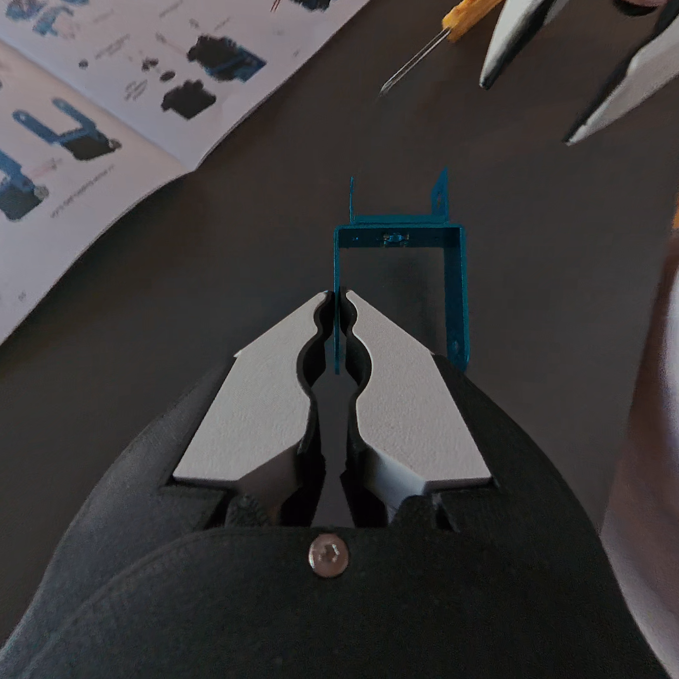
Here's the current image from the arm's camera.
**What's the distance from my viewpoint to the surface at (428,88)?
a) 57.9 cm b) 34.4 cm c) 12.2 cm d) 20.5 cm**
d

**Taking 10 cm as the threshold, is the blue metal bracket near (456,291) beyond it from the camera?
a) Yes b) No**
a

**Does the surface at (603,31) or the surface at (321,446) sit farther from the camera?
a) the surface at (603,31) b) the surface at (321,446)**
a

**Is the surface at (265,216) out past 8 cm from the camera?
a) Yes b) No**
a

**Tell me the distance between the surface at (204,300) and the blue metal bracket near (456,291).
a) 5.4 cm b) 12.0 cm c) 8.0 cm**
b

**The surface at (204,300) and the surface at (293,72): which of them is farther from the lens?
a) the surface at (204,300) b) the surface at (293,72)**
b

